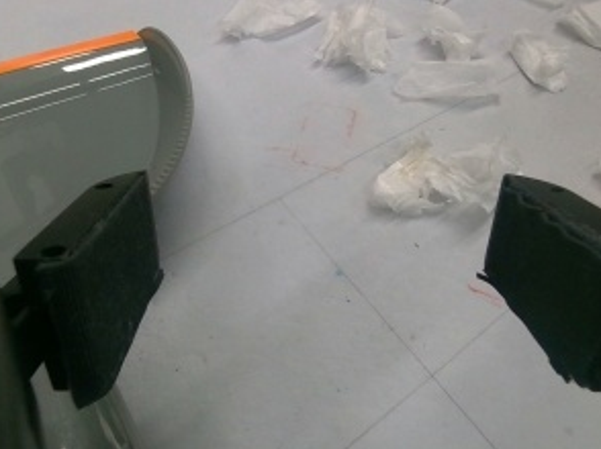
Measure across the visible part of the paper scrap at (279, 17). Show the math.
Physical span ≈ 5.4 cm
Edges: (223, 17), (315, 17)
Span in the image = 315 - 223 = 92 px
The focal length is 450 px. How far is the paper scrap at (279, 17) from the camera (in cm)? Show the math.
Distance = focal length × physical span / span in the image = 450 × 5.4 / 92 = 26.4 cm
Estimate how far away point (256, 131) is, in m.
0.211
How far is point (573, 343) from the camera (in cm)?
7.8
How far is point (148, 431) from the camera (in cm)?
13.7
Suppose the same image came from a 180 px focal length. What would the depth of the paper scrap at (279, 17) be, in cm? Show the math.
Distance = focal length × physical span / span in the image = 180 × 5.4 / 92 = 10.6 cm
